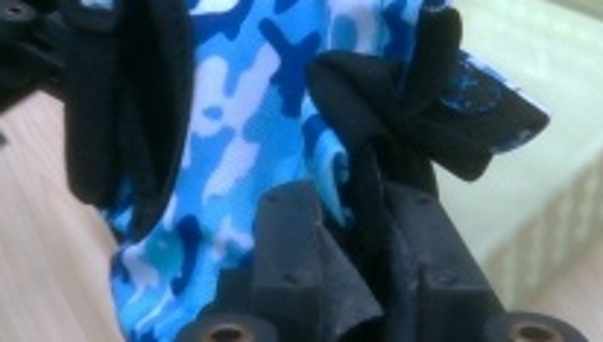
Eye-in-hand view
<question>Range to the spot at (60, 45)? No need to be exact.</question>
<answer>Approx. 15 cm</answer>
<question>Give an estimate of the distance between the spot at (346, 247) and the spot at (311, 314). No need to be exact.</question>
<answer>Approx. 2 cm</answer>
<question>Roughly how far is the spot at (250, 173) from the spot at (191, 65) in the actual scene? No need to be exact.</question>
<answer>Approx. 3 cm</answer>
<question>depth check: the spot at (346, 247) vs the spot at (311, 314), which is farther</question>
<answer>The spot at (346, 247)</answer>
